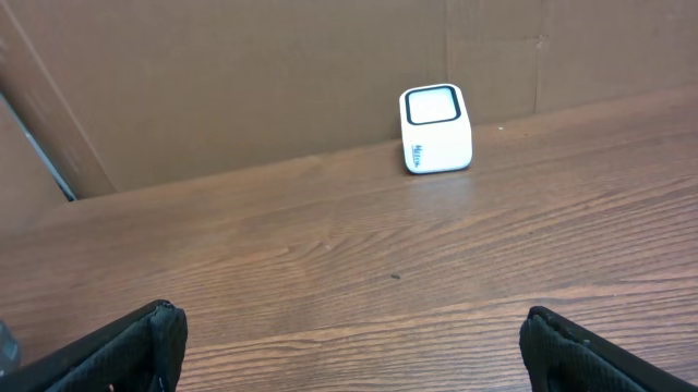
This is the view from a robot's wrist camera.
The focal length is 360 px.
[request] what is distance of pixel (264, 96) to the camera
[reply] Pixel (264, 96) appears at a camera distance of 60.9 cm.
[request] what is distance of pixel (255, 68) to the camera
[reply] Pixel (255, 68) appears at a camera distance of 58.4 cm.
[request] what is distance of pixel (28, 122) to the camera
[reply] Pixel (28, 122) appears at a camera distance of 65.0 cm.
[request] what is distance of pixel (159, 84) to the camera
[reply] Pixel (159, 84) appears at a camera distance of 60.5 cm.
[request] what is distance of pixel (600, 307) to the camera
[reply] Pixel (600, 307) appears at a camera distance of 27.3 cm.
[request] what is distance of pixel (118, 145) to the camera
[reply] Pixel (118, 145) appears at a camera distance of 66.9 cm.
